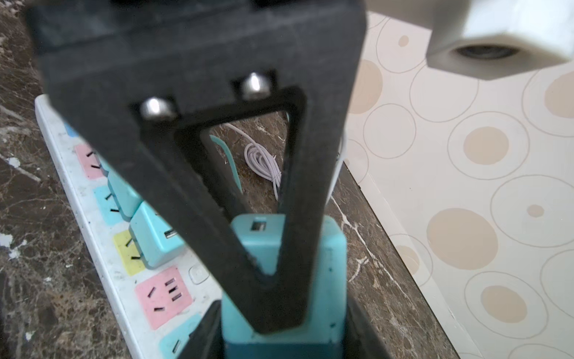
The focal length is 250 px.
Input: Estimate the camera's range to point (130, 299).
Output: Estimated at 7.3 inches.
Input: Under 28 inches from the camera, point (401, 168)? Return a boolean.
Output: True
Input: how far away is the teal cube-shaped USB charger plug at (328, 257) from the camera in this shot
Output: About 3.0 inches from the camera.
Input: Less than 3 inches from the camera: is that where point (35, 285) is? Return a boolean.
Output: False
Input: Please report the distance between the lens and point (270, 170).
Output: I'd say 14.1 inches.
